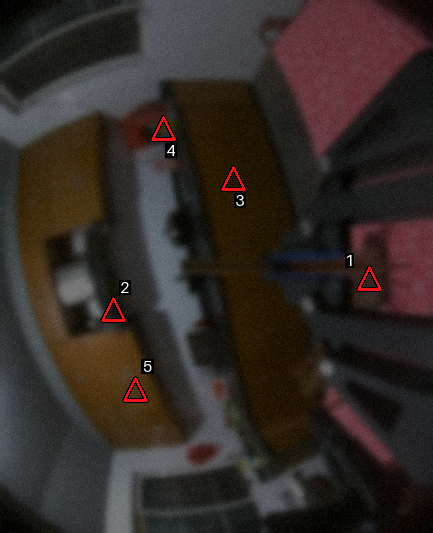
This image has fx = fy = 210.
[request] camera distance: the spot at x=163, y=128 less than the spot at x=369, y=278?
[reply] No.
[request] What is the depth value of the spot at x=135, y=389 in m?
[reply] 1.55 m.
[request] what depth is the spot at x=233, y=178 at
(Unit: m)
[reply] 1.39 m.
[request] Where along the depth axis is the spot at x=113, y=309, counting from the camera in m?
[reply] 1.52 m.
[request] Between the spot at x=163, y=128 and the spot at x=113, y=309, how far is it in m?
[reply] 1.69 m.
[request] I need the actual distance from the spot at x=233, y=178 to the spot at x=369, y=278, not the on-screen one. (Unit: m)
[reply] 1.30 m.
